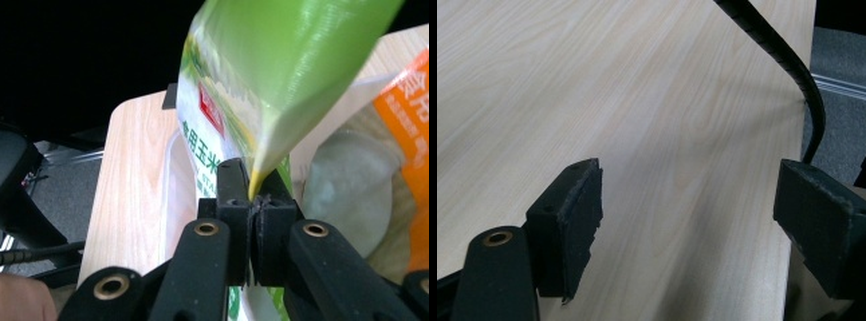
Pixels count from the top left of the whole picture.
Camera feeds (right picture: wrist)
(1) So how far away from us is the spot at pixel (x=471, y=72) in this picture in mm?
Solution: 245 mm.
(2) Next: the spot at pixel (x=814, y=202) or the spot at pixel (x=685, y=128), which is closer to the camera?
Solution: The spot at pixel (x=814, y=202).
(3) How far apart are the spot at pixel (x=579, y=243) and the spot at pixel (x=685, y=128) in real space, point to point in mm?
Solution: 141 mm.
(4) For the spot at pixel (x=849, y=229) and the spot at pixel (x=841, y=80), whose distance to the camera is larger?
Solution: The spot at pixel (x=841, y=80).
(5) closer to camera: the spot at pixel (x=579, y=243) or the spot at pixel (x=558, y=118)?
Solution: The spot at pixel (x=579, y=243).
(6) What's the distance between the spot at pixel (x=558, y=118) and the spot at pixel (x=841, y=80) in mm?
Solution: 1259 mm.
